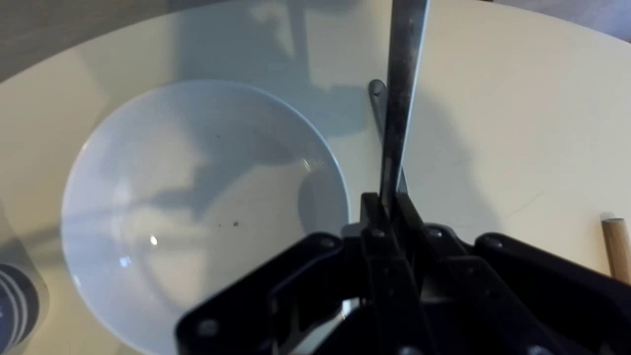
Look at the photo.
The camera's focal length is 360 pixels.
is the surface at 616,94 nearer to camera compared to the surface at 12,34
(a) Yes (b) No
(a) Yes
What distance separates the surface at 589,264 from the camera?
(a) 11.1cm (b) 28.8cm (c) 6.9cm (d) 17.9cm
(b) 28.8cm
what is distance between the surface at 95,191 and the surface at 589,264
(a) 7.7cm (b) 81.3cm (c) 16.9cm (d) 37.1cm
(d) 37.1cm
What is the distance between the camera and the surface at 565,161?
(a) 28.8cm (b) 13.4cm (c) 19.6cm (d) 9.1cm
(a) 28.8cm
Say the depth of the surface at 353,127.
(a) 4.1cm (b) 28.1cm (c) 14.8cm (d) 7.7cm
(b) 28.1cm
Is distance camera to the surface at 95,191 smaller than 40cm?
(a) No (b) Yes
(b) Yes
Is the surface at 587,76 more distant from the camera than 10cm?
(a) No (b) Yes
(b) Yes
